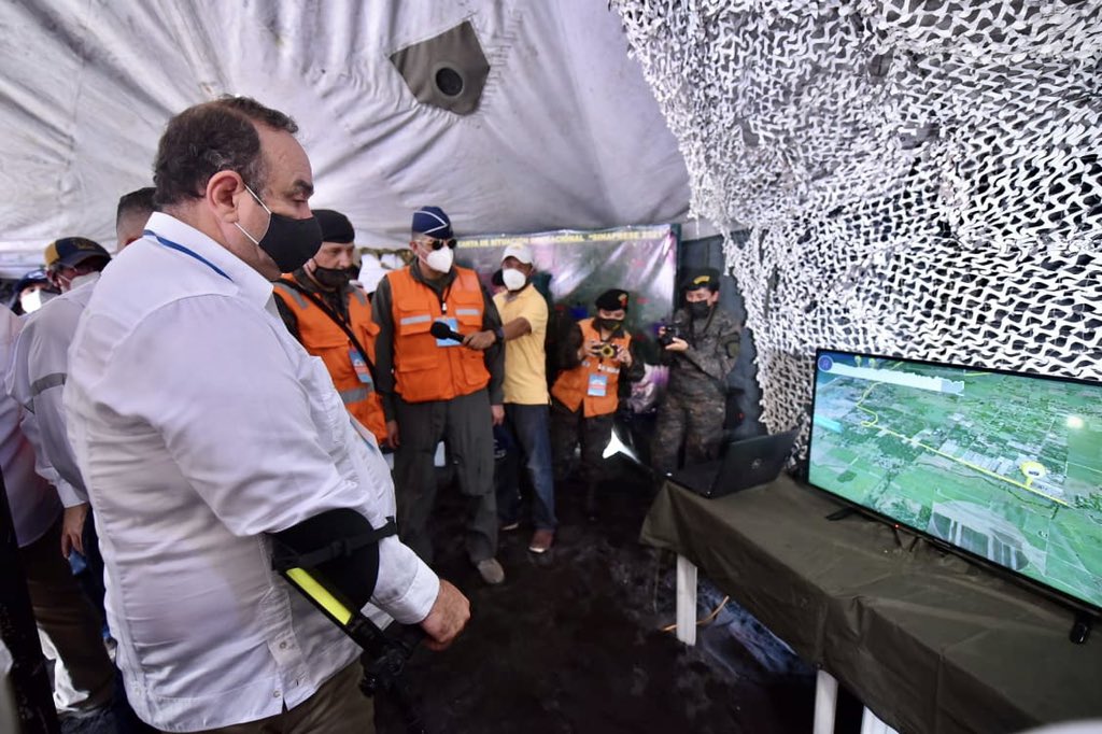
Input: From the camera's point of view, is the surgical mask at (286, 238) or the white dress shirt at (215, 483) farther away?
Output: the surgical mask
Input: From the camera's point of view, is pixel (50, 579) or the black cap at (73, 251) farther away?
Output: the black cap at (73, 251)
Input: From the camera's point of view, is pixel (133, 356) or pixel (1096, 146) farther away?
Output: pixel (1096, 146)
Input: From the camera's point of view, is the blue lanyard at (187, 253) or pixel (702, 36) farther away?
Output: pixel (702, 36)
Input: distance from the blue lanyard at (187, 253) to the surgical mask at (286, 238)? Round it. Spell it out.
Output: six inches
